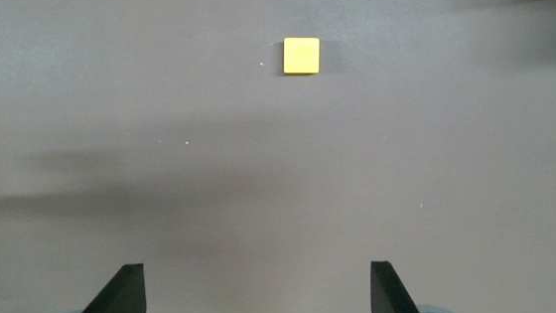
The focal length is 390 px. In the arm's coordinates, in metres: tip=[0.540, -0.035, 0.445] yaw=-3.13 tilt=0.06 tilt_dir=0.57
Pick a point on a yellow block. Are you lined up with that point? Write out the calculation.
Yellow block: pixel (299, 49)
Going straight down, the gripper lands at: (287, 126)
Error right in the picture: about 0.019 m
Error up in the picture: about 0.116 m
Picture right, in the arm's axes = (cos(yaw), sin(yaw)) = (cos(-3.13), sin(-3.13)) = (-1.000, -0.012)
Picture up, in the arm's axes = (-sin(yaw), cos(yaw)) = (0.012, -1.000)
Move = error right * picture right + error up * picture up = 0.019 * (-1.000, -0.012) + 0.116 * (0.012, -1.000) = (-0.018, -0.116) m
New position = tip + move = (0.540, -0.035) + (-0.018, -0.116) = (0.522, -0.151) m
Length of the move = sqrt((-0.018)^2 + (-0.116)^2) = 0.117 m
Lined up (within 0.02 m)? 0.117 >= 0.02, so no
